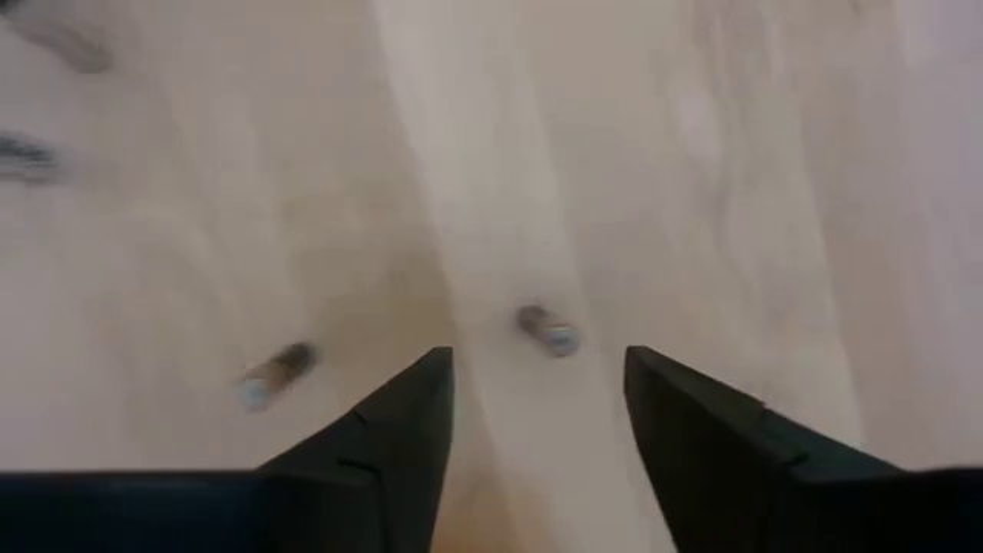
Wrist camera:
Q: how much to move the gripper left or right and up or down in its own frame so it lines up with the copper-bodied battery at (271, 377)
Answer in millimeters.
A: 79 millimeters to the left, then 25 millimeters down
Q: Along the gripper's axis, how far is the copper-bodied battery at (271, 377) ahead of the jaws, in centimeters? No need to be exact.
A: ~3 centimeters
